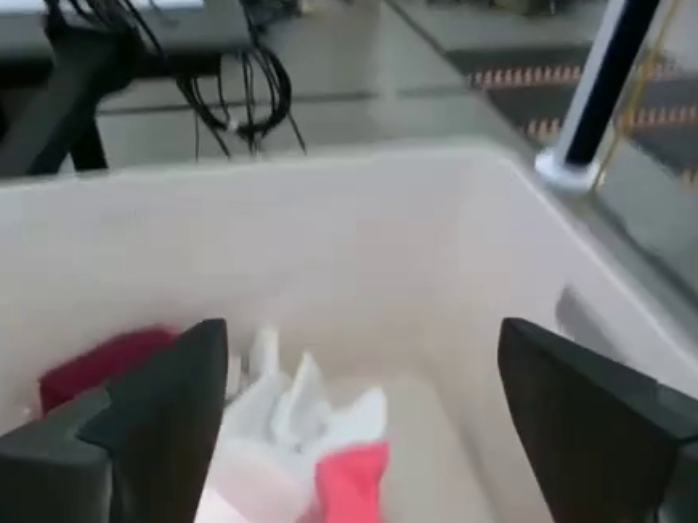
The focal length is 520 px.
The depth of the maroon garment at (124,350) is 350 millimetres.
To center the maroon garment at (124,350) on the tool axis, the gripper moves 137 millimetres to the left and 127 millimetres down.
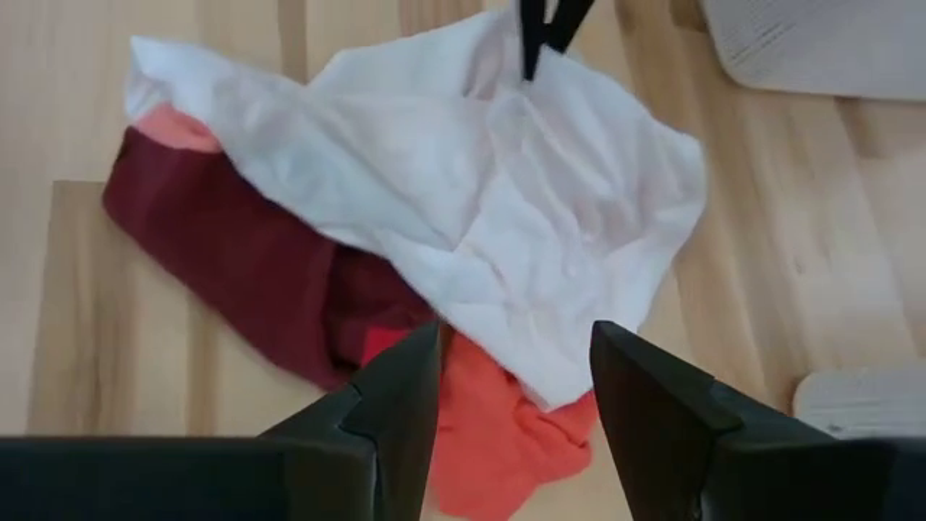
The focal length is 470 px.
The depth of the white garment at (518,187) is 199 millimetres.
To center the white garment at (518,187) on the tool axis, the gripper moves 10 millimetres to the right and 16 millimetres up.
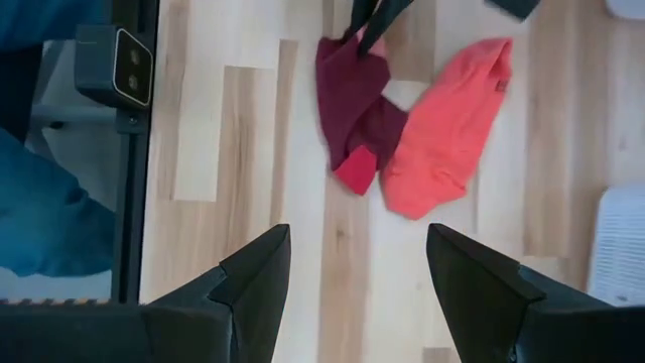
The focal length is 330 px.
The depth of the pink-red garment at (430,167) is 260 millimetres.
